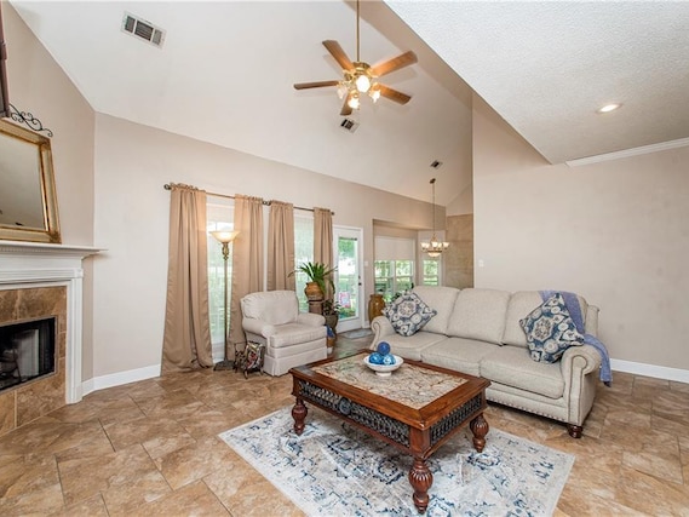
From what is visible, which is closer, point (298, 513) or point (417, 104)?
point (298, 513)

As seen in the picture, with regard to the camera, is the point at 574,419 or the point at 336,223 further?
the point at 336,223

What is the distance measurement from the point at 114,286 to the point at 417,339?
10.7ft

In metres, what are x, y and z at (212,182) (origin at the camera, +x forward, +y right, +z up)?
(4.45, -1.70, 0.99)

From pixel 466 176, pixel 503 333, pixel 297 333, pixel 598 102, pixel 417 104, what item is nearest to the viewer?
pixel 598 102

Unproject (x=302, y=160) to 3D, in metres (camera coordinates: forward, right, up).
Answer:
(5.27, -0.65, 1.53)

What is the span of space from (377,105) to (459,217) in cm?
388

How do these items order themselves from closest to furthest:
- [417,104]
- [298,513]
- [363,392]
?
[298,513] → [363,392] → [417,104]

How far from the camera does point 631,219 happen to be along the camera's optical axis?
3751 mm

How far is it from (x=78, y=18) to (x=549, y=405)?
4.86 meters

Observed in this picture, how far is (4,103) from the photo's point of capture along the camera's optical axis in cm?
149

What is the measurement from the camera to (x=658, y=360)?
11.8 feet

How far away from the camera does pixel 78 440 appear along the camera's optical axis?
8.39 ft

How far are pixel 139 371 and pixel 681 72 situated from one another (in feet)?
17.7

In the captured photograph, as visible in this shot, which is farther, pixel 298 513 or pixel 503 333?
pixel 503 333

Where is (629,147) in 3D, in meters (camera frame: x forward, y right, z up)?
(3.56, 3.15, 1.23)

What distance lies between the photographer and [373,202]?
262 inches

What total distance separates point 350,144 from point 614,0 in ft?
13.4

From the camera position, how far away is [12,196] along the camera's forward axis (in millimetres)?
2779

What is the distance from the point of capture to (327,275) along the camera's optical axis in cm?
566

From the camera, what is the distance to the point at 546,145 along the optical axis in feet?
11.6

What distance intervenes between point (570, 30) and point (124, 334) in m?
4.61

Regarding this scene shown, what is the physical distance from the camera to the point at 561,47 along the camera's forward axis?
1929 mm
